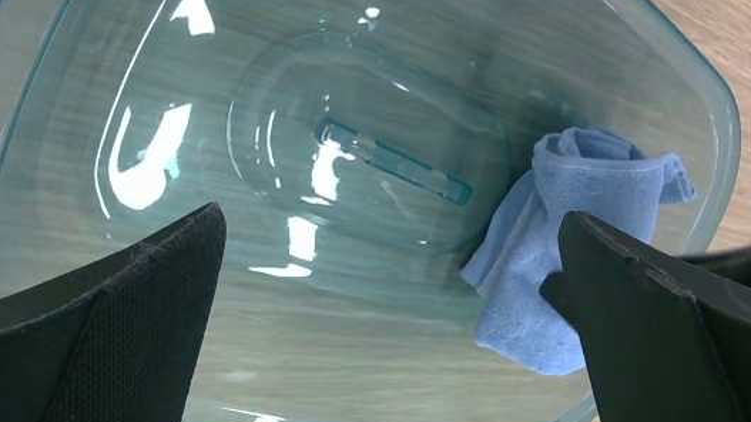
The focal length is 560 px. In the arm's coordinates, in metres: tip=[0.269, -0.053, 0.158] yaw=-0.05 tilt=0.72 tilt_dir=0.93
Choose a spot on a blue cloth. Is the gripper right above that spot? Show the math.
Blue cloth: at (590, 171)
Where the gripper would land: (268, 109)
Gap right in the picture ~ 0.151 m
Gap up in the picture ~ -0.035 m
Picture right, in the arm's axes = (cos(yaw), sin(yaw)) = (cos(-0.05), sin(-0.05)) = (0.999, -0.050)
Picture up, in the arm's axes = (-sin(yaw), cos(yaw)) = (0.050, 0.999)
Move = gap right * picture right + gap up * picture up = 0.151 * (0.999, -0.050) + (-0.035) * (0.050, 0.999) = (0.149, -0.043) m
Target = tip + move = (0.269, -0.053) + (0.149, -0.043) = (0.418, -0.096) m
Distance to move = sqrt(0.149**2 + (-0.043)**2) = 0.155 m
Lined up (within 0.02 m)? 0.155 >= 0.02, so no
